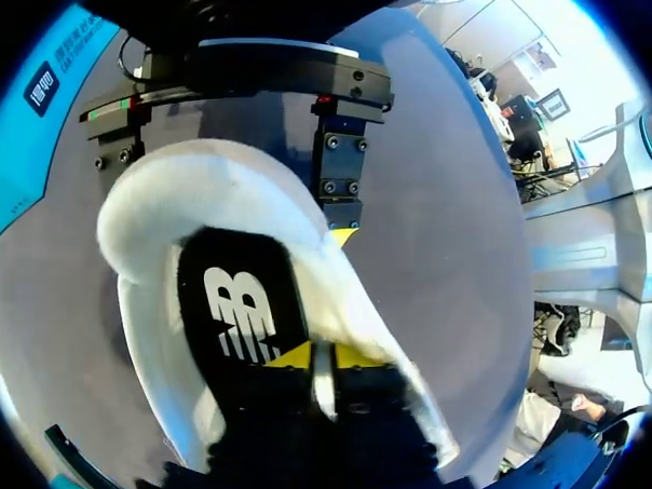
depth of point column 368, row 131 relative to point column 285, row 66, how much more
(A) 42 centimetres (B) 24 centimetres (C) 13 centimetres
(C)
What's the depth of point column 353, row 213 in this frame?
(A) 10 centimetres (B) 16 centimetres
(A)
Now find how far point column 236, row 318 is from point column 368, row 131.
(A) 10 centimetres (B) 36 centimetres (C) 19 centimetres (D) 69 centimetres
(C)
